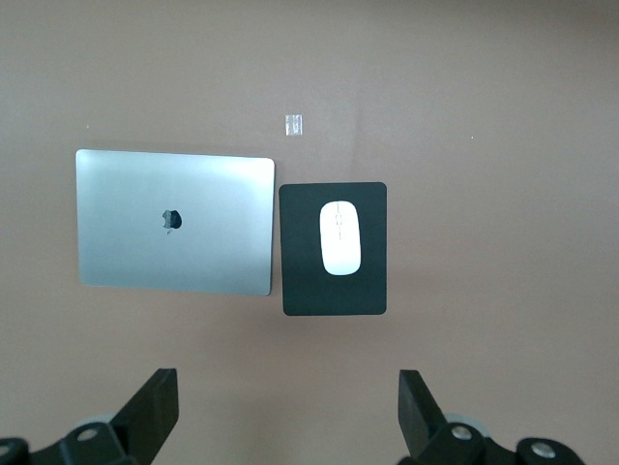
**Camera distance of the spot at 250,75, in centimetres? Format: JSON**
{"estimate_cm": 54.9}

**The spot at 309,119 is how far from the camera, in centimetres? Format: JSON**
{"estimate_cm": 55.6}

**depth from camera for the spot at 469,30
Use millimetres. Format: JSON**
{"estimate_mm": 533}

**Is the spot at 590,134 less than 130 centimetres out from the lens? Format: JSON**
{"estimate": true}

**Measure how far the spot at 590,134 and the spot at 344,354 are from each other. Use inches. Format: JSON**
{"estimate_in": 19.6}

